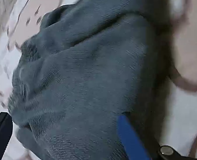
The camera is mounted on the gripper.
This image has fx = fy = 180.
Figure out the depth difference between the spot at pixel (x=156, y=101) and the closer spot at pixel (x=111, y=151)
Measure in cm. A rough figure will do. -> 4 cm
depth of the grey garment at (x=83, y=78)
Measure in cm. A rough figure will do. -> 20 cm
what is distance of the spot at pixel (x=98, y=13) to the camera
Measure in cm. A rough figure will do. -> 21 cm
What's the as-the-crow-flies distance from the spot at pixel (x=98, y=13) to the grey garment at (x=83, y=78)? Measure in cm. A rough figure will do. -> 8 cm
